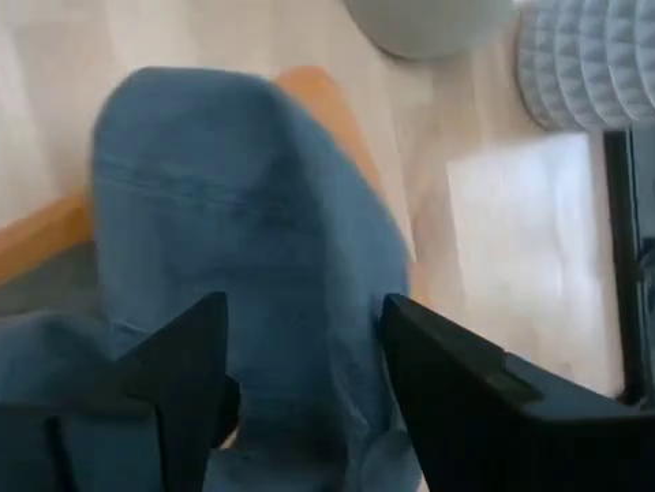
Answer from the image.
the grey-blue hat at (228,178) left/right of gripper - left
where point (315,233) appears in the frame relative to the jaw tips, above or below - above
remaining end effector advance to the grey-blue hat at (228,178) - 33mm
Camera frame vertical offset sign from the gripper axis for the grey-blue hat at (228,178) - up
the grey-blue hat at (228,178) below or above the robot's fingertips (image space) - above
